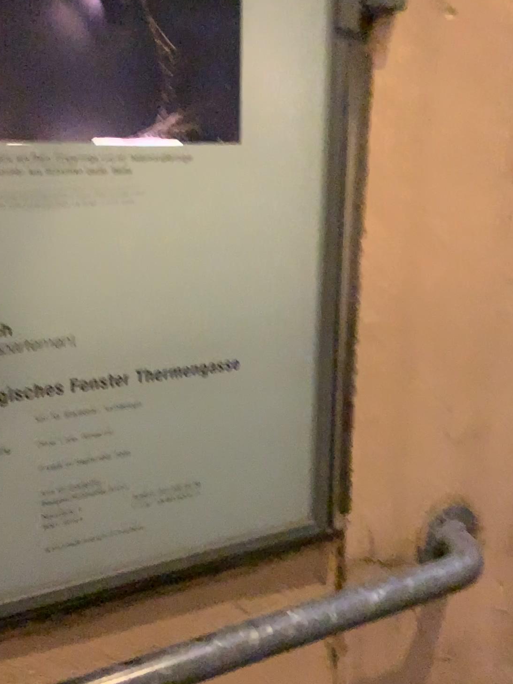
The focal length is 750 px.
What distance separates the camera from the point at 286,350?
2.62ft

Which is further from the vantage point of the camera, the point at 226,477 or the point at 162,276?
the point at 226,477

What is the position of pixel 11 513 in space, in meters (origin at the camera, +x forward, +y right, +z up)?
(0.70, -0.23, -0.16)

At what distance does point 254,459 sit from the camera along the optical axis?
0.82 m

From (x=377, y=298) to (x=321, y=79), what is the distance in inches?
9.4

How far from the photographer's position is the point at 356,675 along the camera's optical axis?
0.98 metres

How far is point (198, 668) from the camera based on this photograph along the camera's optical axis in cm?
74

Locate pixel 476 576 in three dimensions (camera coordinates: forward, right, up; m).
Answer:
(1.01, 0.30, -0.32)

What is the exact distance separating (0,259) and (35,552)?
0.29m

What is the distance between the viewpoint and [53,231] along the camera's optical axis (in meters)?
0.66

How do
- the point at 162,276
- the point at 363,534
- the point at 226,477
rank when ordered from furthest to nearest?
the point at 363,534, the point at 226,477, the point at 162,276

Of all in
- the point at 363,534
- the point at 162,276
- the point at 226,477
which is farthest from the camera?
the point at 363,534

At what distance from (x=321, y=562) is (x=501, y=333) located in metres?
0.36

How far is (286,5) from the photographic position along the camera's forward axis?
71cm

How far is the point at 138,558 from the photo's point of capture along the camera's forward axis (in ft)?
2.54

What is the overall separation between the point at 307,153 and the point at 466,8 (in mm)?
239

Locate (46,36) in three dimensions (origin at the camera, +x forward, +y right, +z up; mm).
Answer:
(835, -232, 336)

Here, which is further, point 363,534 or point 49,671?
point 363,534

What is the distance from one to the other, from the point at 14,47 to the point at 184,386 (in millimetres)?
417

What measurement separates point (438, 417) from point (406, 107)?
371 mm

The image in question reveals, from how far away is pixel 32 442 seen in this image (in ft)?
2.27

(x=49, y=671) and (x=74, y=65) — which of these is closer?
(x=49, y=671)

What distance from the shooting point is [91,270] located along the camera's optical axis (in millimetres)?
682
